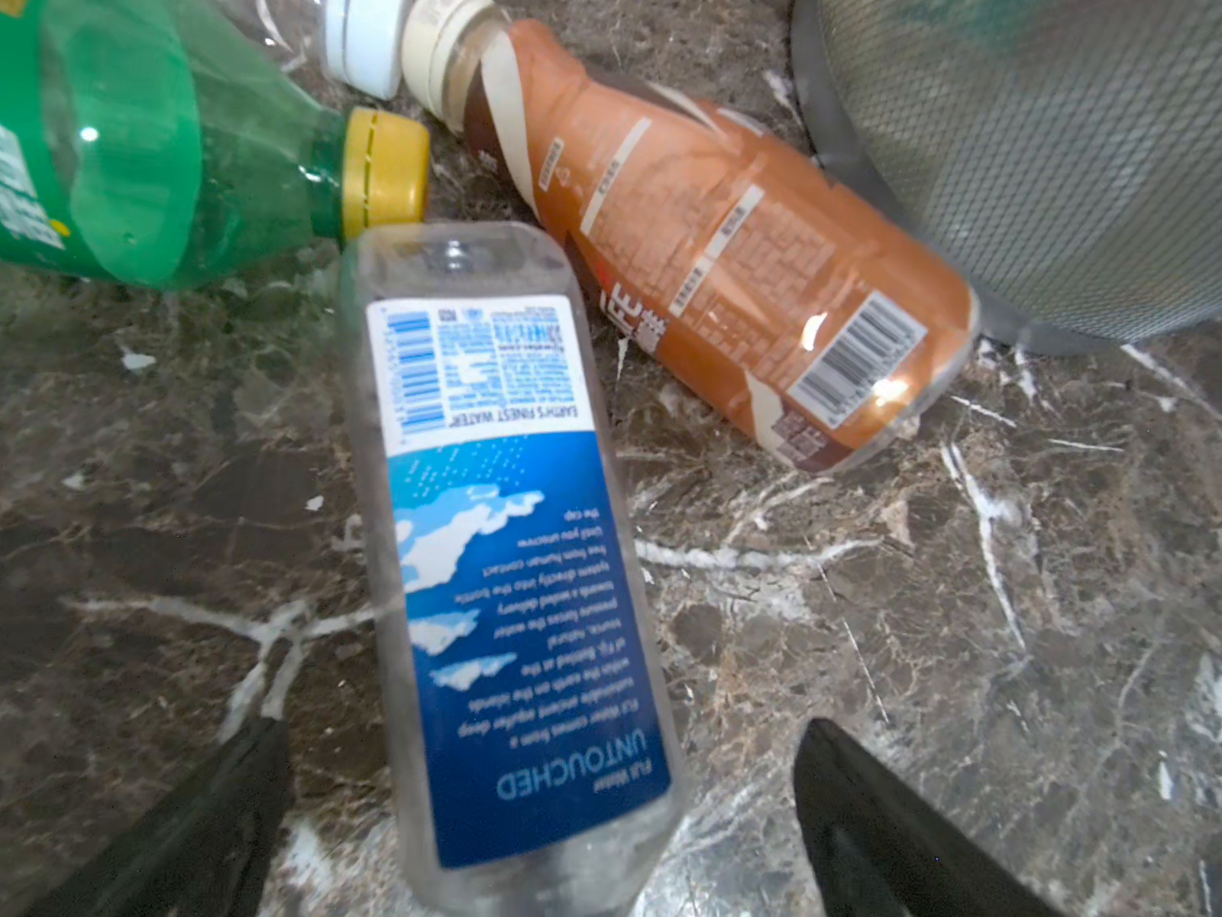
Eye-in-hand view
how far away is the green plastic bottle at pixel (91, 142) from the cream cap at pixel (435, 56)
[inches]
Estimated: 3.6 inches.

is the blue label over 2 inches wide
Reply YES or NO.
NO

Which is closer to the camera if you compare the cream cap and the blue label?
I'd say the blue label.

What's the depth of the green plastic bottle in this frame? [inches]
3.6 inches, roughly.

